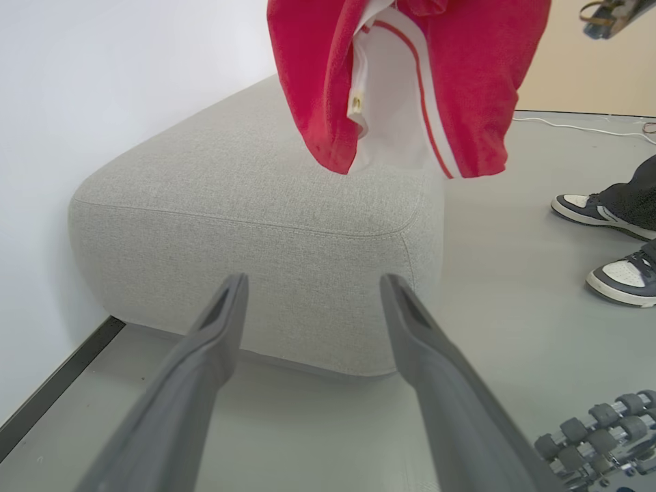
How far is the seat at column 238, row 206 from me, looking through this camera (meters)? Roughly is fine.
0.40 meters
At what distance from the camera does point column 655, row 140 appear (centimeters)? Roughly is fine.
138 centimeters
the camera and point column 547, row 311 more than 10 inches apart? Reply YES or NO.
YES
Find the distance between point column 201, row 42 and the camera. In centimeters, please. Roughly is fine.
75 centimeters
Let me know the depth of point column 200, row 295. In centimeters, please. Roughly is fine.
45 centimeters
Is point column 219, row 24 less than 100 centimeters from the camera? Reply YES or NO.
YES
